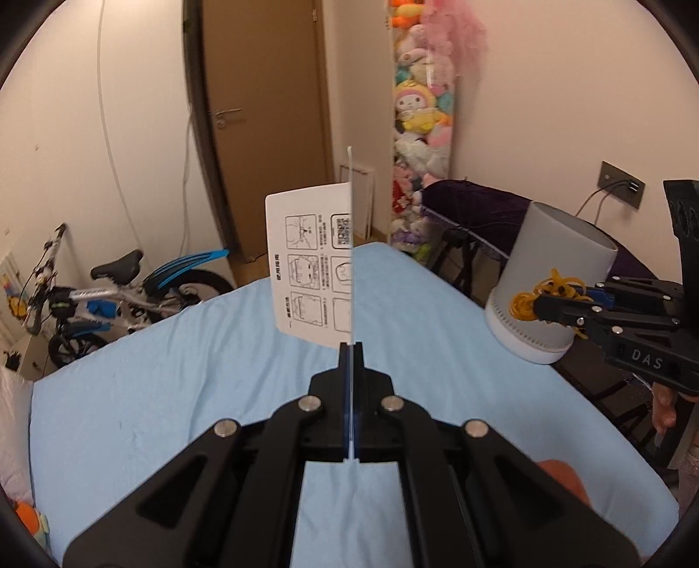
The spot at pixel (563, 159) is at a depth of 60 centimeters.
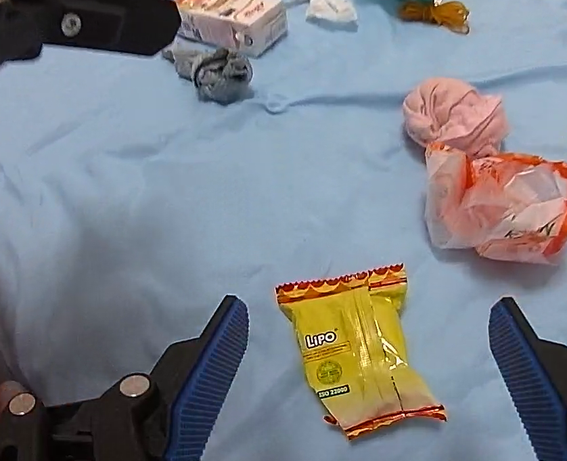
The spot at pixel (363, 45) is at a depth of 34 centimeters.
